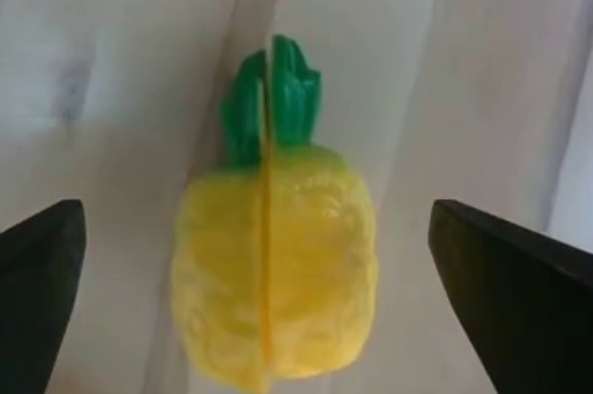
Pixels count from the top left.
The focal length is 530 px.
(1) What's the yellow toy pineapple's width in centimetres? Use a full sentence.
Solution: The yellow toy pineapple is approximately 4.5 centimetres in width.
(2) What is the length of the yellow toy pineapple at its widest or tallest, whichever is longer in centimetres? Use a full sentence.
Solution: The physical length of the yellow toy pineapple comes to roughly 8.1 centimetres.
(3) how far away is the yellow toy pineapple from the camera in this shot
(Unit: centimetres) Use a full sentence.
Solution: The estimated depth of the yellow toy pineapple from the camera is 11.0 centimetres.
